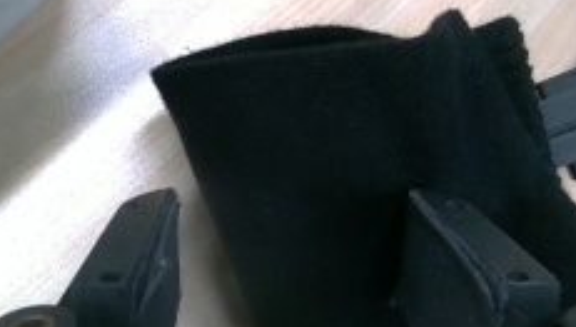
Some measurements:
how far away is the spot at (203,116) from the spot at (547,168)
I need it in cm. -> about 6.7 cm
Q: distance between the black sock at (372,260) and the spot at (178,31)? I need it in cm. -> about 7.5 cm
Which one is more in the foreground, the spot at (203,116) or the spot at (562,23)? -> the spot at (203,116)
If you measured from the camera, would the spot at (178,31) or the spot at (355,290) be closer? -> the spot at (355,290)
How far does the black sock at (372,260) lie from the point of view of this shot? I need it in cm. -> about 9.9 cm
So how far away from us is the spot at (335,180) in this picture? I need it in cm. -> about 9.4 cm
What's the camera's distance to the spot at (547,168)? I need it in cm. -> about 10.9 cm
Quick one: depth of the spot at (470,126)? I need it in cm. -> about 10.1 cm
